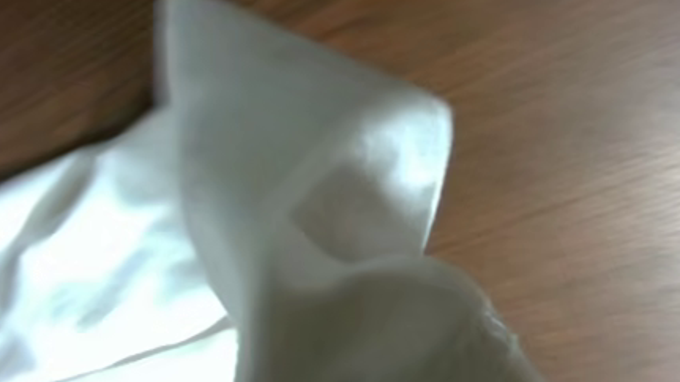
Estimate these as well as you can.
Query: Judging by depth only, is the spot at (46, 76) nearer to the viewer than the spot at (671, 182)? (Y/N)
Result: N
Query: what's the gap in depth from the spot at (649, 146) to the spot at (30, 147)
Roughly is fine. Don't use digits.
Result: four centimetres
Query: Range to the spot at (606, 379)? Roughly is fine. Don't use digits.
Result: eighteen centimetres
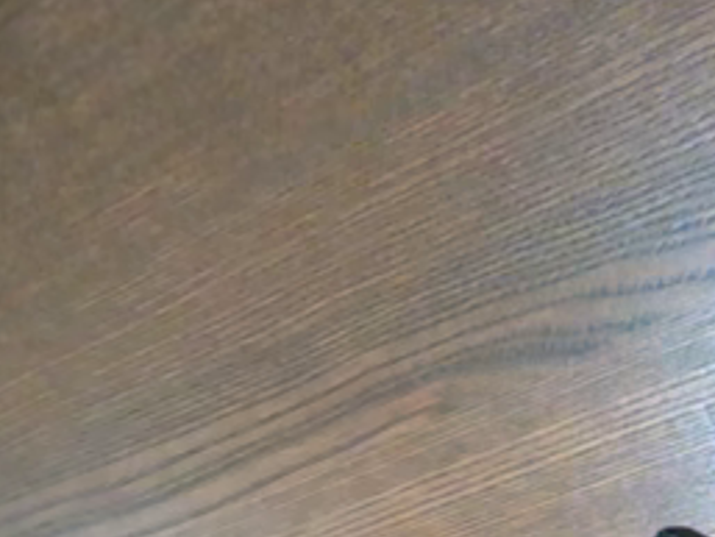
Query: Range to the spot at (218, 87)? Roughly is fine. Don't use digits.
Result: twenty-seven centimetres
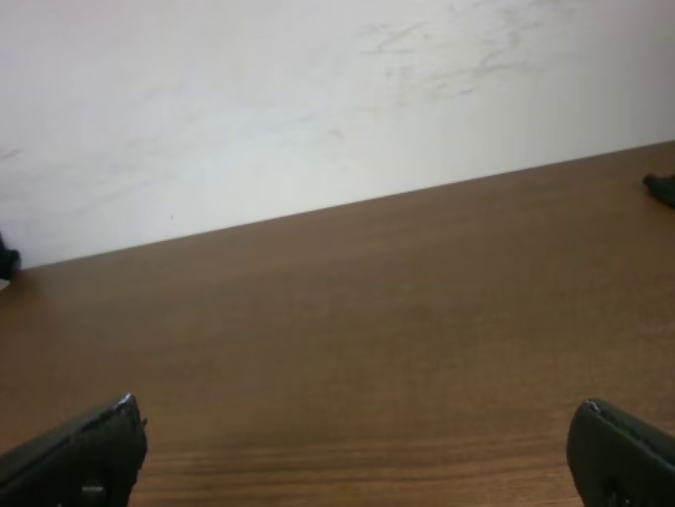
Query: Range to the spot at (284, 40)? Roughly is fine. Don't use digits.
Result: fifty-four centimetres
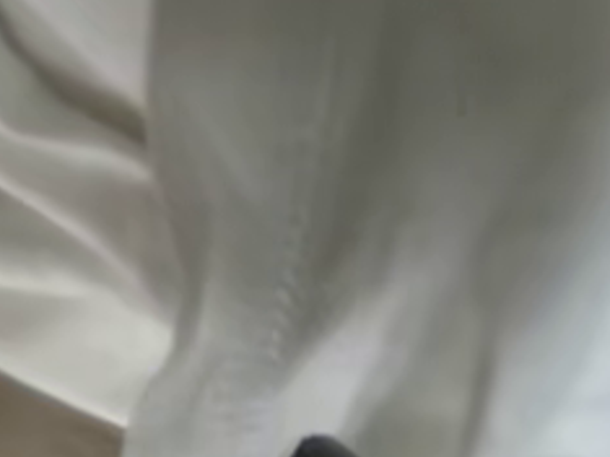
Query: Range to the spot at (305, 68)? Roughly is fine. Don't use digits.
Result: eleven centimetres
